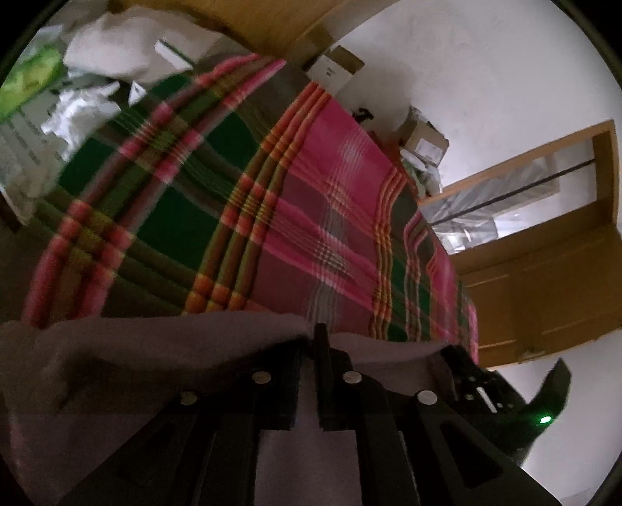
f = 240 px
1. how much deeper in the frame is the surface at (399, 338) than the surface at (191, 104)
10.7 centimetres
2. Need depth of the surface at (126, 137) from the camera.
8.7 centimetres
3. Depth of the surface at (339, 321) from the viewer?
16.9 centimetres
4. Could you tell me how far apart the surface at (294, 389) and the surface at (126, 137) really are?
14.8 centimetres
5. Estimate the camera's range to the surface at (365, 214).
23.1 centimetres
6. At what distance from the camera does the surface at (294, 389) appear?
7.9 centimetres
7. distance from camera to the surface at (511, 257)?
132.0 centimetres
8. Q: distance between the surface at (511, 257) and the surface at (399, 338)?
179.5 centimetres
